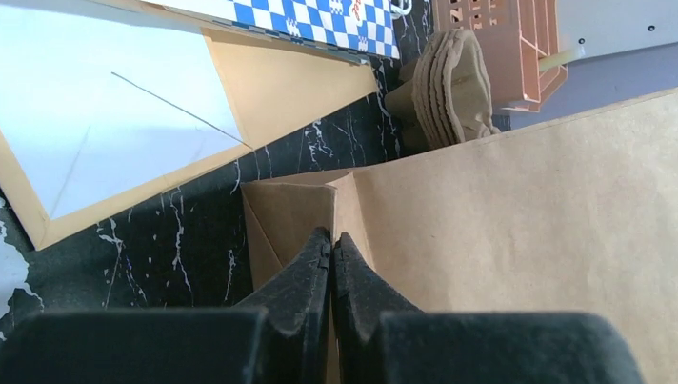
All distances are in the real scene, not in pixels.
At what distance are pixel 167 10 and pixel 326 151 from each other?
14.9 cm

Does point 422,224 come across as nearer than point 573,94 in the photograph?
Yes

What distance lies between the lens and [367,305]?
0.08 meters

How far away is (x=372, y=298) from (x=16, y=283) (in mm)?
140

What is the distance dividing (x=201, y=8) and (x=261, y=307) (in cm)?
14.9

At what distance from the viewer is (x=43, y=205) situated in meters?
0.15

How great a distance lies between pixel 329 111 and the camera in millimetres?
293

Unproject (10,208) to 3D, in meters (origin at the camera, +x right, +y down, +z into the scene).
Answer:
(-0.118, 0.006, 0.147)

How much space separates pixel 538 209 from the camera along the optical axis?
0.631 ft

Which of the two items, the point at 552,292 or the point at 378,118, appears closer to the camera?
the point at 552,292

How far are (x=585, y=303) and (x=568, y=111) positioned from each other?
603 mm

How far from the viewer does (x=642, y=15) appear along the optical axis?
579mm

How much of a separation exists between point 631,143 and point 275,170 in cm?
19.1

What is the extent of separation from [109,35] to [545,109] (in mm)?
719

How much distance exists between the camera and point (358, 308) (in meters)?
0.08

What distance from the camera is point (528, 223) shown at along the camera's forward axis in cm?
19.1

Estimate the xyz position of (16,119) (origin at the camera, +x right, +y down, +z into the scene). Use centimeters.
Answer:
(-11.6, -2.6, 14.6)

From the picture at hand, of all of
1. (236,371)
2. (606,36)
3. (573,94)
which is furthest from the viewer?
(573,94)

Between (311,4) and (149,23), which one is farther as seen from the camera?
(311,4)

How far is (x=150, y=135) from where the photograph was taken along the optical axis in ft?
0.60

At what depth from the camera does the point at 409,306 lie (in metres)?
0.07

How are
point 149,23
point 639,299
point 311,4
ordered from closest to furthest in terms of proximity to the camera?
point 149,23, point 639,299, point 311,4

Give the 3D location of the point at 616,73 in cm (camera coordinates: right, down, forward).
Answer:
(44.2, -18.8, 64.7)
